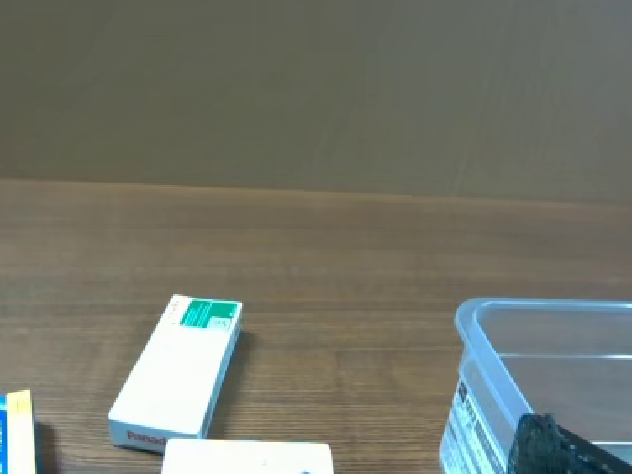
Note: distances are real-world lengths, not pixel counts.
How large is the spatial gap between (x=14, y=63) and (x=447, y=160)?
1.553ft

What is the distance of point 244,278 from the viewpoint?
1.498 feet

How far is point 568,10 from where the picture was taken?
22.54 inches

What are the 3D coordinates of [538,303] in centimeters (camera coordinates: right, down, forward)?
(10.9, 3.3, 28.4)

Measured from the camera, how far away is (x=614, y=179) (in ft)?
2.22

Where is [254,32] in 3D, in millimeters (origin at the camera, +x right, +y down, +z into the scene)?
(-62, -202, 540)

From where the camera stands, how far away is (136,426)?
277mm

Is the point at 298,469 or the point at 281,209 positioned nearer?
the point at 298,469

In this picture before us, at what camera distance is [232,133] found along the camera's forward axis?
1.924ft

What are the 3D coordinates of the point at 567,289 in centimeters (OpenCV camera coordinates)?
(21.7, 4.7, 50.3)

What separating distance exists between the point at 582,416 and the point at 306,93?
0.39 m

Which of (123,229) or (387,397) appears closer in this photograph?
(387,397)

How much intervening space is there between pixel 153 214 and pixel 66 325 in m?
0.19

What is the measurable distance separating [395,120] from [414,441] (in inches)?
14.69

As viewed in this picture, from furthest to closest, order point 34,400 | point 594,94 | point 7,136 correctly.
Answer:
point 594,94 → point 7,136 → point 34,400

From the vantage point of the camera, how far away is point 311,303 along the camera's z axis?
1.431 feet

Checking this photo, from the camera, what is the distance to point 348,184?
24.96 inches

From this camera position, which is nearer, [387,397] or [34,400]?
[34,400]

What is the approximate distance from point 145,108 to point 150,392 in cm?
35.7

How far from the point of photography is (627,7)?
0.58 metres

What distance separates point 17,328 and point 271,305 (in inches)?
7.36

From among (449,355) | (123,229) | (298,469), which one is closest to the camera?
(298,469)

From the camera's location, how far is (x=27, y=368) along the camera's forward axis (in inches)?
13.00
